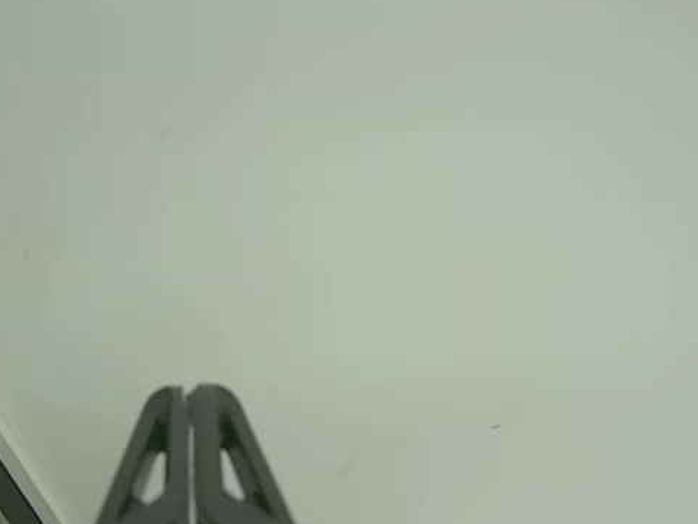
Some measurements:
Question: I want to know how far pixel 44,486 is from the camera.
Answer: The photo places pixel 44,486 at a depth of 78.7 cm.

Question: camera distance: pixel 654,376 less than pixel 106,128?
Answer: No.

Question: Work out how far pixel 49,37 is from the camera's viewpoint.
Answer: Pixel 49,37 appears at a camera distance of 57.2 cm.

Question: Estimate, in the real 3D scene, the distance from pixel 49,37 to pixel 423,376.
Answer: The estimated distance from pixel 423,376 to pixel 49,37 is 47.8 cm.

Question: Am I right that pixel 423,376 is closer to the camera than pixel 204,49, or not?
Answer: No.

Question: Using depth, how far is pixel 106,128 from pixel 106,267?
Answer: The distance separating pixel 106,128 and pixel 106,267 is roughly 13.6 cm.

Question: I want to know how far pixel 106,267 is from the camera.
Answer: Pixel 106,267 is at a depth of 66.8 cm.

